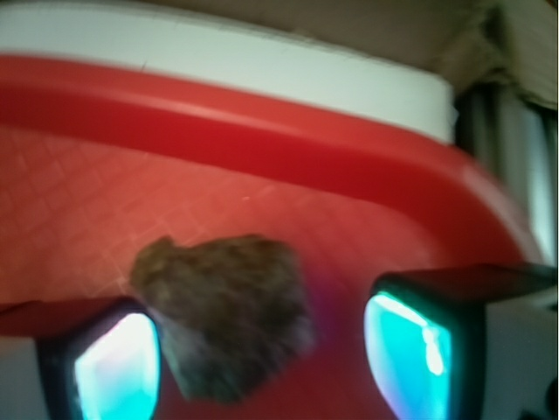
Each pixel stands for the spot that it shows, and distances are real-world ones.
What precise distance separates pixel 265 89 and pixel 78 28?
0.227ft

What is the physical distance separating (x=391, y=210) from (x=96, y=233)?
0.291 feet

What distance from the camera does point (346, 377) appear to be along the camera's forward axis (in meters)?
0.078

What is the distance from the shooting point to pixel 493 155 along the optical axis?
0.098m

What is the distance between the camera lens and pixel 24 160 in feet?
0.265

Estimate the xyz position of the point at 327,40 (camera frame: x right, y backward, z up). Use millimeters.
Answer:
(22, -100, 62)

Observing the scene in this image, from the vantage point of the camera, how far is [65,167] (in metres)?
0.082

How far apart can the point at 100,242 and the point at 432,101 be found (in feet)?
0.398

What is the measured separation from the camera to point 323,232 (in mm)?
87

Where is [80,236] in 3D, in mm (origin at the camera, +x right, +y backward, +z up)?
(-52, -78, -6)

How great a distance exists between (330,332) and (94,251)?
0.228 ft

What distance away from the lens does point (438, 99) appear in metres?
0.104

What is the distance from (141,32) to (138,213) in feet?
0.209

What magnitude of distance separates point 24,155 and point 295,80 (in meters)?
0.089

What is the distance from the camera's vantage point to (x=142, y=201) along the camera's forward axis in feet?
0.270

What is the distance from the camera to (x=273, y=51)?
0.099 metres

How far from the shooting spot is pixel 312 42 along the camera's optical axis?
10.1 centimetres

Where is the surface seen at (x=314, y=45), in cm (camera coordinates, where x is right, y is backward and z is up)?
(1.8, -10.2, 6.1)
